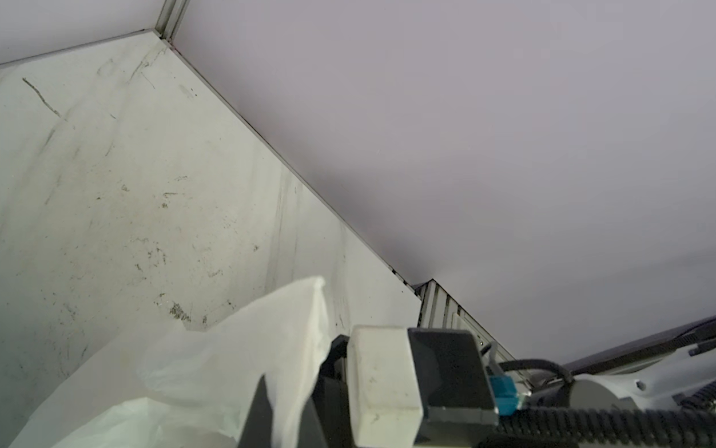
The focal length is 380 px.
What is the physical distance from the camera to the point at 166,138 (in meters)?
0.549

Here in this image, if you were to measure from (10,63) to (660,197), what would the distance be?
94.1 centimetres

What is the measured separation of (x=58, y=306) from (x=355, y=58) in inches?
21.35

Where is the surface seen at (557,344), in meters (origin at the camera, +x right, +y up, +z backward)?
(0.359, -0.203, -0.836)

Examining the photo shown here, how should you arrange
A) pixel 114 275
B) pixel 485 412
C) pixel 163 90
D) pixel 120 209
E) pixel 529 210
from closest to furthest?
1. pixel 485 412
2. pixel 114 275
3. pixel 120 209
4. pixel 163 90
5. pixel 529 210

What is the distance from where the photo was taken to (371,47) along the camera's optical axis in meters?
0.631

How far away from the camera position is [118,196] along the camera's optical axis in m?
0.451

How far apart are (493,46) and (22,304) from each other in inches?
26.18

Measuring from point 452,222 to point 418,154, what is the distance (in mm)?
138

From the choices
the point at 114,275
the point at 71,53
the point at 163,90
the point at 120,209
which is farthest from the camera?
the point at 163,90

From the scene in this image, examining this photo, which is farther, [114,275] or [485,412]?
[114,275]

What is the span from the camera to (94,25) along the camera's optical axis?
532 millimetres

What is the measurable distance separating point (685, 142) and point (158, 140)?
0.737 metres

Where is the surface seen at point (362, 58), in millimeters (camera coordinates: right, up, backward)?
(6, 264, -644)

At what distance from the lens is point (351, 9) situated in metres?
0.607

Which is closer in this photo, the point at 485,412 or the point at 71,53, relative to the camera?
the point at 485,412

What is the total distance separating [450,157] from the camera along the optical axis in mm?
696

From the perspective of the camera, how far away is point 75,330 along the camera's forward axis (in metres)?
0.358

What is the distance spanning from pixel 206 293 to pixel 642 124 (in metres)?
0.628

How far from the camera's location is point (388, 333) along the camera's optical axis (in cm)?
15.2

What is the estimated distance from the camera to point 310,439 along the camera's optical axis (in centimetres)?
7.6

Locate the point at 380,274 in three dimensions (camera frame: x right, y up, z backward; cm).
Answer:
(3.4, -8.4, -74.7)

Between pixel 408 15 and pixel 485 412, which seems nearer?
pixel 485 412
